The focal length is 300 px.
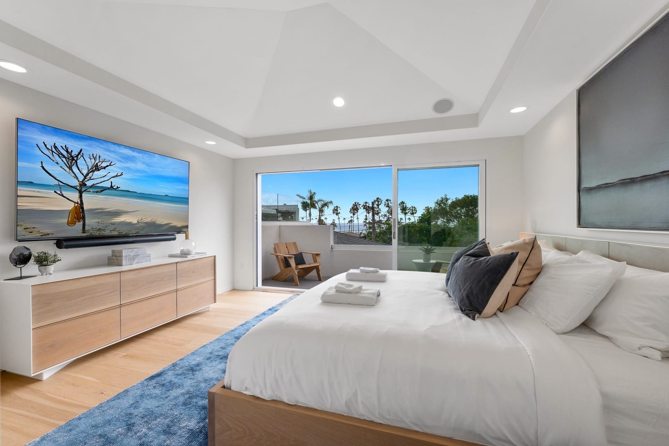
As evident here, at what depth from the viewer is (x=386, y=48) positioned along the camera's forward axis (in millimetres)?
2838

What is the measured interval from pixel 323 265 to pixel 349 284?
4705 millimetres

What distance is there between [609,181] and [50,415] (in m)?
3.80

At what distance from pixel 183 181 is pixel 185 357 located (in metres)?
2.26

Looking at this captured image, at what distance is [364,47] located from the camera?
285 cm

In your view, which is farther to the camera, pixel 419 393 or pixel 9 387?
pixel 9 387

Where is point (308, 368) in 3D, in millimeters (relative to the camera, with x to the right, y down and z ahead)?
(-115, 650, 1314)

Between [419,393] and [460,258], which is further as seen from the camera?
[460,258]

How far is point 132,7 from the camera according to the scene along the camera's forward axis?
221cm

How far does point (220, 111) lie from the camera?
3.50 metres

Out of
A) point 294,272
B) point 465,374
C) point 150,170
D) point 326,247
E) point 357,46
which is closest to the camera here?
point 465,374

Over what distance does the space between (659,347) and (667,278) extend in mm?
284

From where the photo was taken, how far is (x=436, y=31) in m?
2.33

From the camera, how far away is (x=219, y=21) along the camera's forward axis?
8.20ft

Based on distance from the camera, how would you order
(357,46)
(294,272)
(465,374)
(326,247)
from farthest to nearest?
(326,247) → (294,272) → (357,46) → (465,374)

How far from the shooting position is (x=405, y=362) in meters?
1.21

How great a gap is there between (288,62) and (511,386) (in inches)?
129

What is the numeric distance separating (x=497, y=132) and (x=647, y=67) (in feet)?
6.62

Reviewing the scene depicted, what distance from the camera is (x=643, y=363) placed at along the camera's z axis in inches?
42.6

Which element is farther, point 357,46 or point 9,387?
point 357,46

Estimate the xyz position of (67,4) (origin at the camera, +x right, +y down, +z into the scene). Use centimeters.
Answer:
(-182, -148, 200)

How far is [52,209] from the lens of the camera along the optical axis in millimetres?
2488

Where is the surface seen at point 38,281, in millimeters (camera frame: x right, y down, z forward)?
(-2149, 421, 2141)
